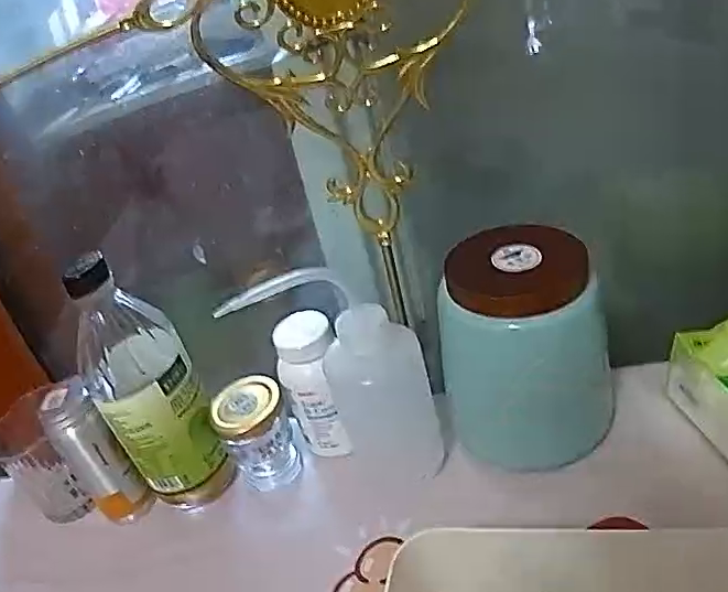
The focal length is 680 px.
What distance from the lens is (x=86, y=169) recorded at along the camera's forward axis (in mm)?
449

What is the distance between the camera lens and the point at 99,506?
1.606ft

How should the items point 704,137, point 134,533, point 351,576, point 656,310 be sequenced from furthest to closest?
point 656,310 → point 134,533 → point 704,137 → point 351,576

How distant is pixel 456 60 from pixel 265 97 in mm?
119

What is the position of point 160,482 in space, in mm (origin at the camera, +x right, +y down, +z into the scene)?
(-150, 124, 461)

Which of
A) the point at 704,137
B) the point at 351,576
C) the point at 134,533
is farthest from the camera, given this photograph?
the point at 134,533

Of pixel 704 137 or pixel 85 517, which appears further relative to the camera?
pixel 85 517

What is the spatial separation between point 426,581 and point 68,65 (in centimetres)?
39.2

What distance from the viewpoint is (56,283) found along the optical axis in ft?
1.63

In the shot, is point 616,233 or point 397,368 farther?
point 616,233

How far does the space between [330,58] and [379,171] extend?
0.282 feet

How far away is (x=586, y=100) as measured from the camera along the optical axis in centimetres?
42.5

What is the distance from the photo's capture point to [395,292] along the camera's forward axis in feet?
1.64

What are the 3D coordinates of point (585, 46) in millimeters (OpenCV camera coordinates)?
(131, -168, 404)

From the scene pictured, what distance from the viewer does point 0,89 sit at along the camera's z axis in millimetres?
413

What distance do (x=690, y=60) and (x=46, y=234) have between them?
46.1 cm

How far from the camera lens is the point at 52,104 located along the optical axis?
42.1 cm

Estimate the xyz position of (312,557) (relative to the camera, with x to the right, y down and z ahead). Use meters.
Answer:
(-0.037, 0.166, 0.417)

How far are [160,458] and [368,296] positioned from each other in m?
0.19

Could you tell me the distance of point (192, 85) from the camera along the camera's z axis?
0.42 meters

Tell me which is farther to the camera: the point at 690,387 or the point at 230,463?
the point at 230,463

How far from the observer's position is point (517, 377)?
388 millimetres

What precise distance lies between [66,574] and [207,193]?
0.30 meters
